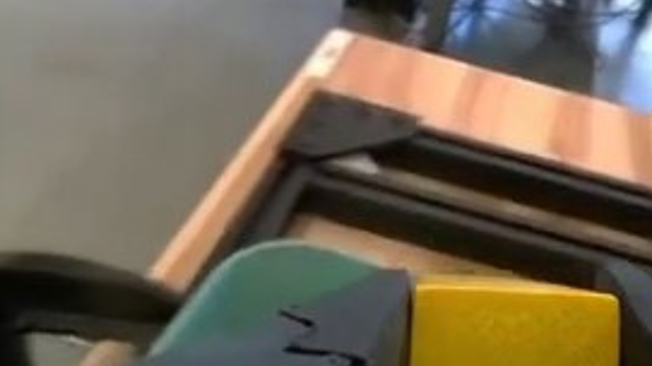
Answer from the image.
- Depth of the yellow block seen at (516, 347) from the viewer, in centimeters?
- About 9.2cm.
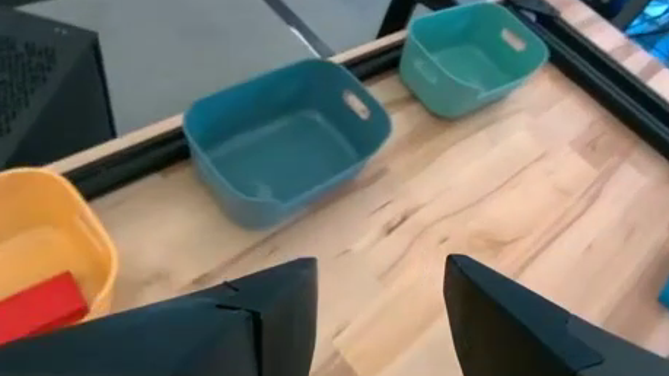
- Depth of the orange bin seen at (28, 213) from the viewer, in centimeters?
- About 31.1cm.
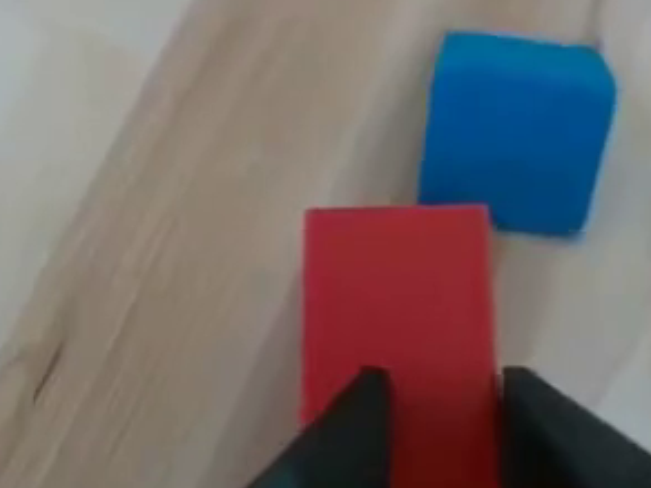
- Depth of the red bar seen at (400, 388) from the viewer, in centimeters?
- About 9.2cm.
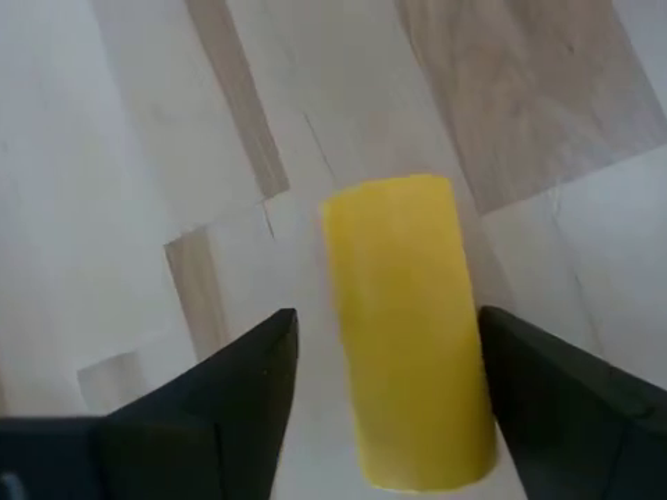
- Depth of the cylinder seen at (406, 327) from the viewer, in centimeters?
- About 8.5cm.
